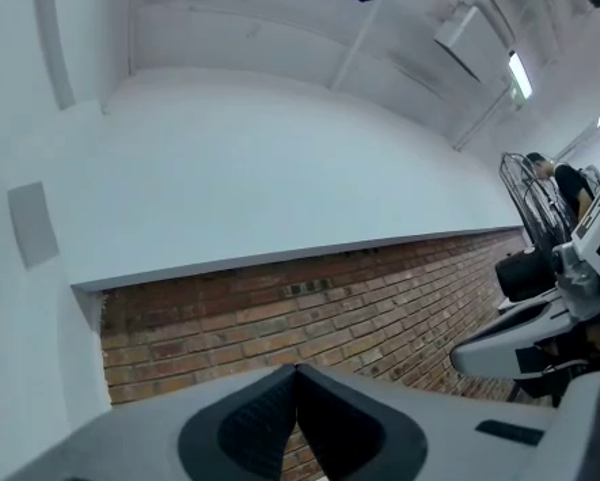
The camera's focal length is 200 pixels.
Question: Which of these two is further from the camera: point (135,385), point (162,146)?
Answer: Point (162,146).

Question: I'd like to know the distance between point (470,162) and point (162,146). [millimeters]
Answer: About 4103 millimetres.

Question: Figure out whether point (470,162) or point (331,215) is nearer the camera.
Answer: Point (331,215).

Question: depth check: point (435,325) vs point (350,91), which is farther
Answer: Point (350,91).

